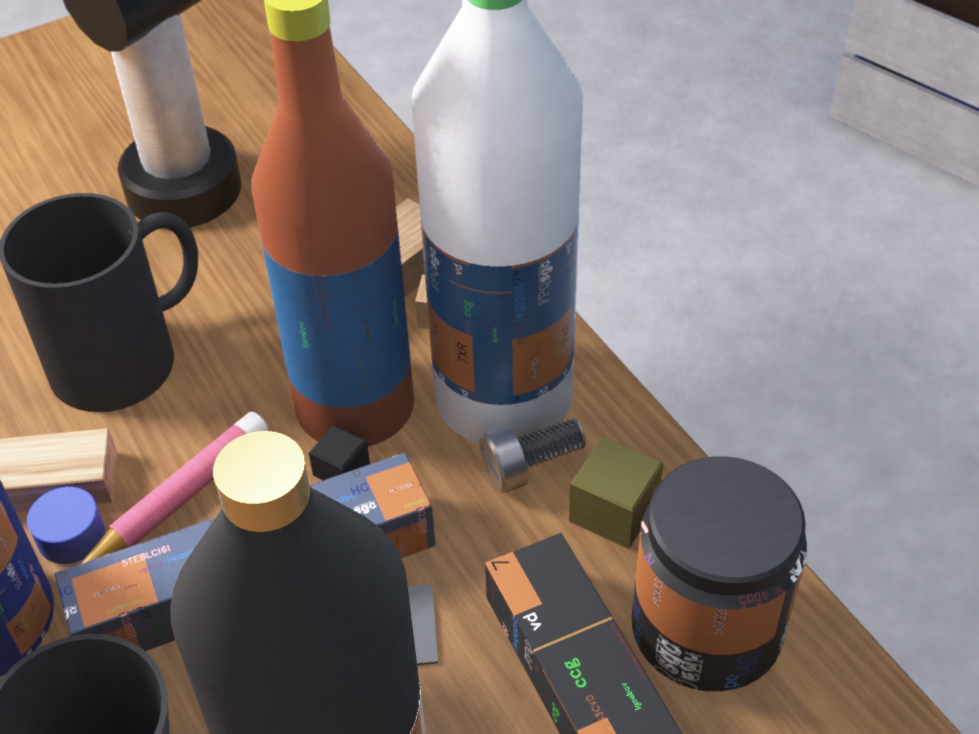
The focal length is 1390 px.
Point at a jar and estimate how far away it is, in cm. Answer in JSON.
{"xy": [717, 572], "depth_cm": 66.5}
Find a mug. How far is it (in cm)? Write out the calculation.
Position in the image: (100, 314)
Opposite edges: (75, 193), (154, 392)
Size in pixels = sqrt((154 - 75)^2 + (392 - 193)^2) = 214 px
True size: about 13.4 cm
Depth = focal length * true size / size in pixels = 1390 * 13.4 / 214 = 87.0 cm
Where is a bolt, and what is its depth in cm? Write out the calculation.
Position in the image: (526, 451)
Opposite edges: (485, 465), (583, 433)
Size in pixels = sqrt((583 - 485)^2 + (465 - 433)^2) = 103 px
True size: about 6.2 cm
Depth = focal length * true size / size in pixels = 1390 * 6.2 / 103 = 83.7 cm
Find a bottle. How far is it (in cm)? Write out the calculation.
Position in the image: (331, 241)
Opposite edges: (259, 228), (396, 215)
Size in pixels = sqrt((396 - 259)^2 + (228 - 215)^2) = 138 px
True size: about 7.4 cm
Depth = focal length * true size / size in pixels = 1390 * 7.4 / 138 = 74.5 cm
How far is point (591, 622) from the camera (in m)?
0.730
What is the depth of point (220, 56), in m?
1.132
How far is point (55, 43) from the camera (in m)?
1.149
